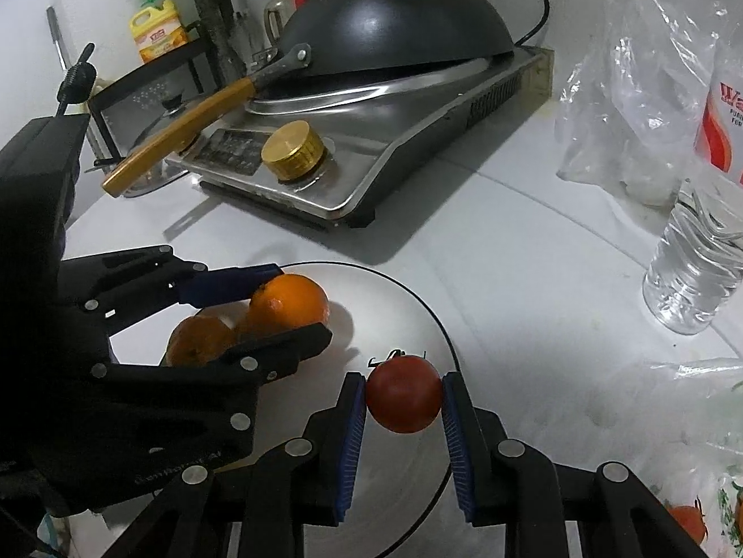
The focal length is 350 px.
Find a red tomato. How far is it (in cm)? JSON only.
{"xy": [402, 386], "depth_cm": 11.3}
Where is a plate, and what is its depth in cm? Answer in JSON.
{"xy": [377, 316], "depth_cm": 19.0}
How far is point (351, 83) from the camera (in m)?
0.271
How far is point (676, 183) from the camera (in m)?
0.204
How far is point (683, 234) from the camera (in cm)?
14.3
